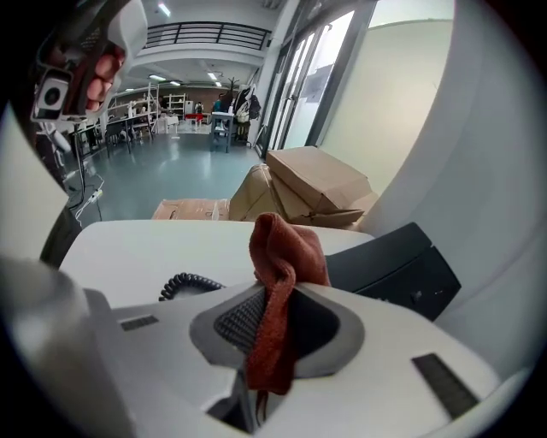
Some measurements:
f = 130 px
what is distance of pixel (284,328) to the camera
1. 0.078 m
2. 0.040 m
1.
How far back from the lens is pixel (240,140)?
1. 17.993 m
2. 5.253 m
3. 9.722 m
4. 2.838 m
4.
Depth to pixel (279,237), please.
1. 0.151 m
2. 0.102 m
2.
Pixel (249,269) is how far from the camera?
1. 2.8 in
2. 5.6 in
2.
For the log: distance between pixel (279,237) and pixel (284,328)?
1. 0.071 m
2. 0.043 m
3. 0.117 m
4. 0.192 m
1.
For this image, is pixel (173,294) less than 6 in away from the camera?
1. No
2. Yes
2.
